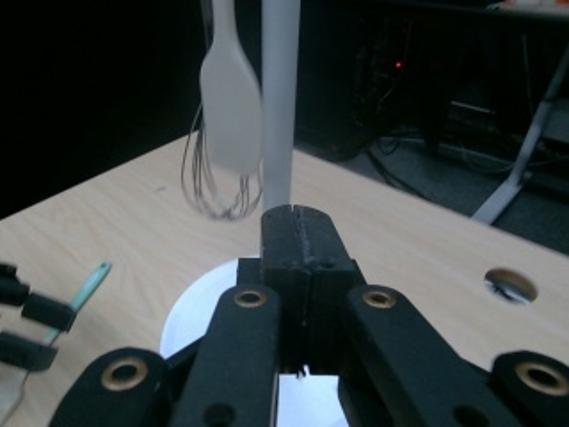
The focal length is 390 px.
Query: What's the depth of the teal-handled utensil at (89, 281) in this frame?
A. 193 centimeters B. 41 centimeters C. 89 centimeters
Result: B.
Query: distance camera the spot at pixel (360, 56)
A. 351 centimeters B. 1487 centimeters C. 723 centimeters D. 171 centimeters
Result: D.
Query: Distance from camera to the brown-handled whisk at (216, 191): does it exceed 40 centimeters?
A. Yes B. No
Result: A.
Query: What distance is the spot at pixel (164, 80) from the camera at?
A. 72 centimeters B. 266 centimeters C. 138 centimeters
Result: C.
Query: Please compute the straight-line distance between the brown-handled whisk at (216, 191) and the teal-handled utensil at (89, 281).
A. 44 centimeters B. 21 centimeters
Result: B.
Query: I need to know: is the spot at pixel (457, 269) nearer the camera than the spot at pixel (400, 63) is?
A. No B. Yes
Result: B.
Query: Looking at this photo, would you say the spot at pixel (386, 61) is nearer to the camera than the spot at pixel (447, 285)?
A. No B. Yes
Result: A.
Query: Camera-to-spot at pixel (495, 121) range?
A. 206 centimeters B. 101 centimeters
Result: A.
